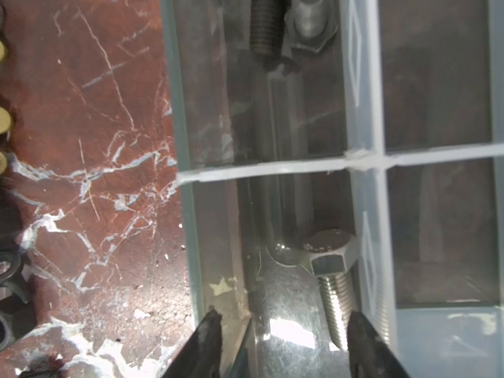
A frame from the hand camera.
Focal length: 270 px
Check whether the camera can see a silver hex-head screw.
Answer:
Yes.
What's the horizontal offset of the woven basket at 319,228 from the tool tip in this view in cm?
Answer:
Not in frame.
